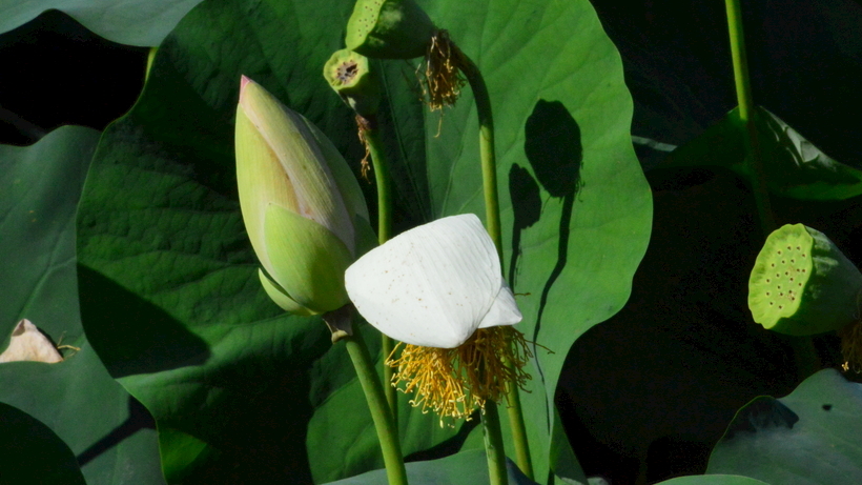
**Question:** What's the actual width across the lotus seed pod with holes at (803, 284)?
(A) 1.8 inches
(B) 0.9 inches
**Answer:** (A) 1.8 inches

**Question:** To pick up the lotus flower bud at (296, 203), how wide is it across?
(A) 7.5 inches
(B) 1.9 inches
(C) 1.0 inches
(D) 3.8 inches
**Answer:** (B) 1.9 inches

**Question:** Compute the depth of the lotus seed pod with holes at (803, 284) in camera coordinates.
(A) 20.0 inches
(B) 11.6 inches
(C) 6.7 inches
**Answer:** (A) 20.0 inches

**Question:** need distance the green lotus stem at (496, 242) to the lotus flower bud at (296, 203)
(A) 5.9 inches
(B) 16.0 inches
(C) 9.7 inches
**Answer:** (A) 5.9 inches

**Question:** What would the lotus flower bud at (296, 203) measure tip to tip?
(A) 2.5 inches
(B) 4.1 inches
**Answer:** (B) 4.1 inches

**Question:** How far away from the viewer does the lotus flower bud at (296, 203) sit?
(A) 11.1 inches
(B) 20.5 inches
**Answer:** (B) 20.5 inches

